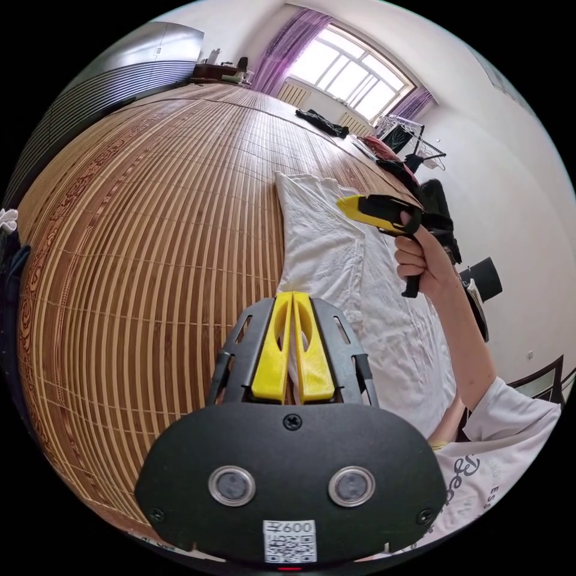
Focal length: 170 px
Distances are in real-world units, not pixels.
The distance separating the spot at pixel (x=238, y=231) and the spot at pixel (x=312, y=197) is roughly 22.1 centimeters.
The direct distance between the spot at pixel (x=261, y=260) and the spot at pixel (x=210, y=254) works out to 7.4 centimeters.
Given the spot at pixel (x=396, y=390) and the spot at pixel (x=238, y=231), the farther one from the lens is the spot at pixel (x=396, y=390).
Relative to the camera, the spot at pixel (x=312, y=197) sits at a depth of 36.3 centimeters.
The estimated depth of the spot at pixel (x=210, y=254) from the camera is 20.9 centimeters.
The spot at pixel (x=168, y=250) sits 18.1 centimeters from the camera.
From the lens, the spot at pixel (x=261, y=260) is about 24.7 centimeters away.
The distance from the spot at pixel (x=396, y=390) to the spot at pixel (x=168, y=250) is 47.4 centimeters.
